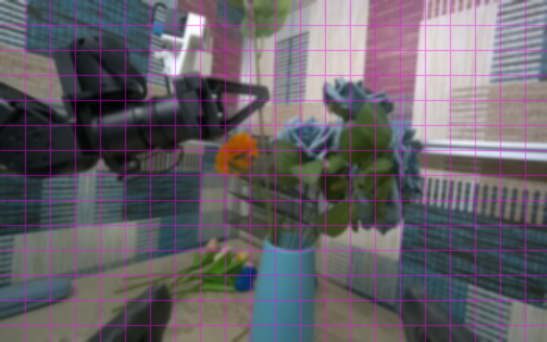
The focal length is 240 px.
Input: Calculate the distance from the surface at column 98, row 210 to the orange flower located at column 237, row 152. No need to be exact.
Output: about 0.56 m
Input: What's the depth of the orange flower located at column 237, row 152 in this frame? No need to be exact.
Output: about 0.38 m
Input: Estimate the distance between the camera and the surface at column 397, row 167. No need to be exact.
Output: about 0.24 m
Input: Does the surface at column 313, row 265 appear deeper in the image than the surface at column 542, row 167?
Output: no
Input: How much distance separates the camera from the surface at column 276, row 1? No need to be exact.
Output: about 0.31 m
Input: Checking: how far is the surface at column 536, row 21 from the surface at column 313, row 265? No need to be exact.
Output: about 0.59 m
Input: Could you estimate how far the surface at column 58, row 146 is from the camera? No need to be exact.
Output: about 0.25 m
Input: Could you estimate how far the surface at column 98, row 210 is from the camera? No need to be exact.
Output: about 0.71 m
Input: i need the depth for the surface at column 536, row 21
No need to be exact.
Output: about 0.42 m
